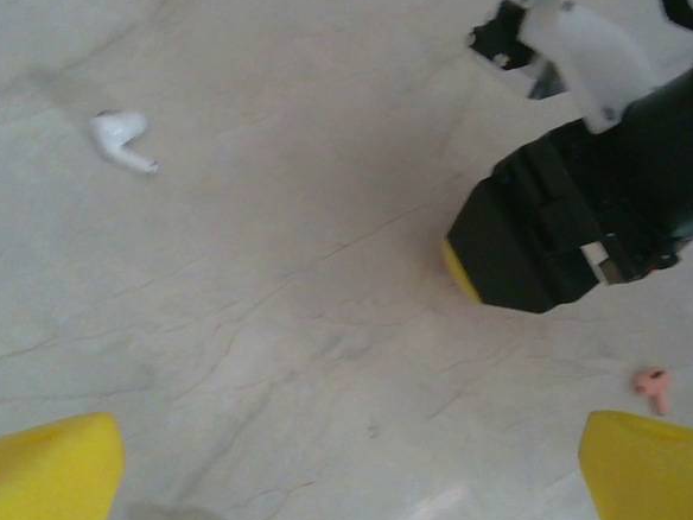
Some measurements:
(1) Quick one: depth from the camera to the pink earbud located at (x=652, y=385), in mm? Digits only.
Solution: 303
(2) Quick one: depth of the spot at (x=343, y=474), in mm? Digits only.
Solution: 215
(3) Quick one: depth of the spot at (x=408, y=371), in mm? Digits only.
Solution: 241
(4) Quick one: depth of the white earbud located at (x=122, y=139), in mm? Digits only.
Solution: 208
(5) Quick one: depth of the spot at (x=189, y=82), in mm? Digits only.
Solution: 236
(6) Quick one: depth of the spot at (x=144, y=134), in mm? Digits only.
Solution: 221
